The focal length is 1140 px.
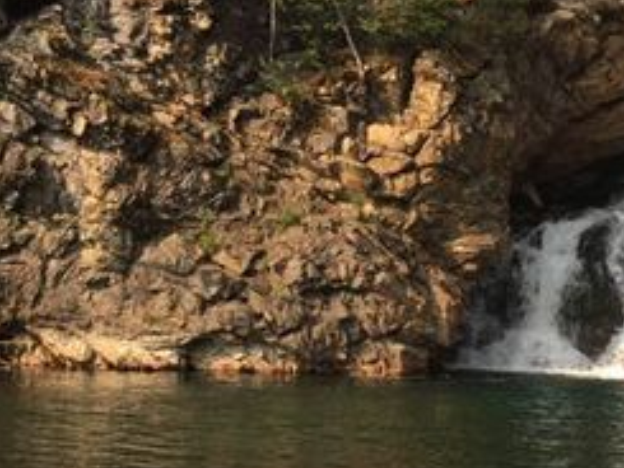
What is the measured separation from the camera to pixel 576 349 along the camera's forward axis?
154ft

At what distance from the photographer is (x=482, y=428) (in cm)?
2585

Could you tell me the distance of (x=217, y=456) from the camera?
20164mm

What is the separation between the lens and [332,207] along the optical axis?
42434mm

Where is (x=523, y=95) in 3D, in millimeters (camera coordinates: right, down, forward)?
(8867, -5878, 48697)

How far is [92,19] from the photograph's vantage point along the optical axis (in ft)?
138

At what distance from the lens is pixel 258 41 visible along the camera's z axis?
149 feet

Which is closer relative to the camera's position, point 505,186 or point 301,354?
point 301,354

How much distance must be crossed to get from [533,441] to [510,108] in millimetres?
24992

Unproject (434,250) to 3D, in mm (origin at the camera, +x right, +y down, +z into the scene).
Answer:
(4676, 612, 44570)

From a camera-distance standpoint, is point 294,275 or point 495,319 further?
point 495,319

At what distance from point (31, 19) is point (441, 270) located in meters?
18.0

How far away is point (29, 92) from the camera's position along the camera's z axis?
39562 millimetres

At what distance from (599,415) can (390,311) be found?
1267cm

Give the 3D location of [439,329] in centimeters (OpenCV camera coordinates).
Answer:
(460, 346, 4230)

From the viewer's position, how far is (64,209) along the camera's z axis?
129ft

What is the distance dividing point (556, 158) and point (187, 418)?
34.2m

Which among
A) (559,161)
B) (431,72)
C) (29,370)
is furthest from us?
(559,161)

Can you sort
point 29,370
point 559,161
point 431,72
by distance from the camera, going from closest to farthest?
1. point 29,370
2. point 431,72
3. point 559,161

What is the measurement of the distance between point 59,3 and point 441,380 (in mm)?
19500

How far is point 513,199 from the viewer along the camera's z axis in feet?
185

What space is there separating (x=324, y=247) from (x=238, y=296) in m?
3.67

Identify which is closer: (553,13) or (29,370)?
(29,370)
